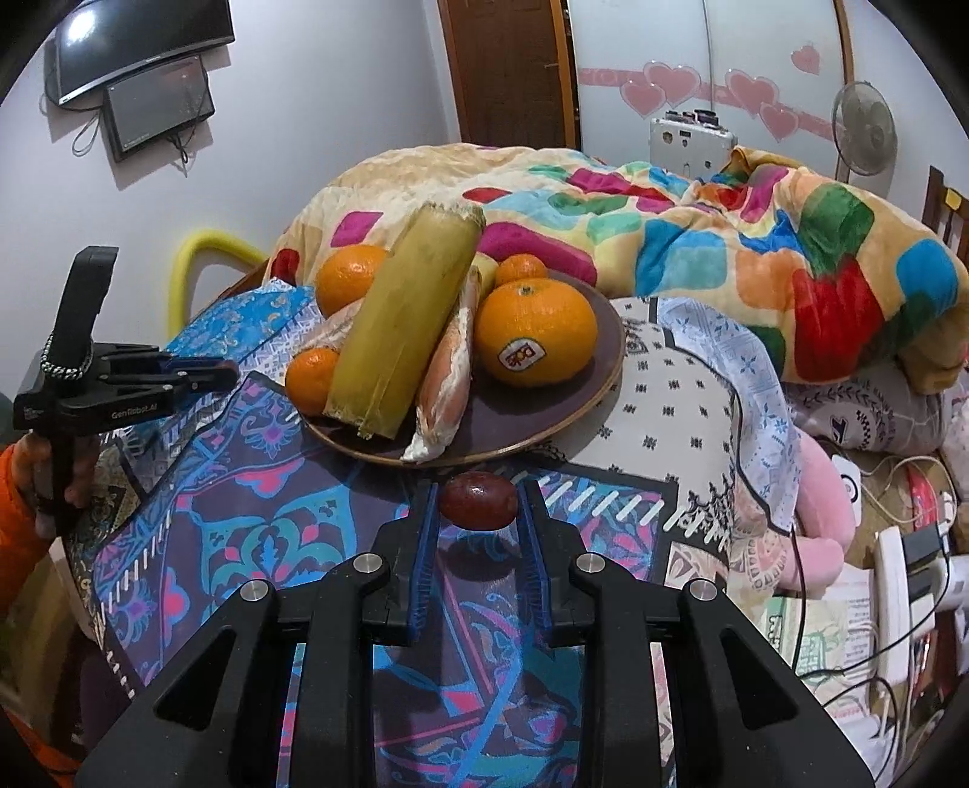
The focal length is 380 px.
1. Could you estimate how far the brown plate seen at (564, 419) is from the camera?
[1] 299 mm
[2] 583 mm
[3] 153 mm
3
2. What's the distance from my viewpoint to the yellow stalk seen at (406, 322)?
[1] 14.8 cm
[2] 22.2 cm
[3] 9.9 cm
1
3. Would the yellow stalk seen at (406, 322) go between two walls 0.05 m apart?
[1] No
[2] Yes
2
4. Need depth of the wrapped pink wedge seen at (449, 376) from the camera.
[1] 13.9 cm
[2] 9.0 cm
1
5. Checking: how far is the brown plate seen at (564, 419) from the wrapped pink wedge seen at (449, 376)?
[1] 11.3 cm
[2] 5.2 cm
2
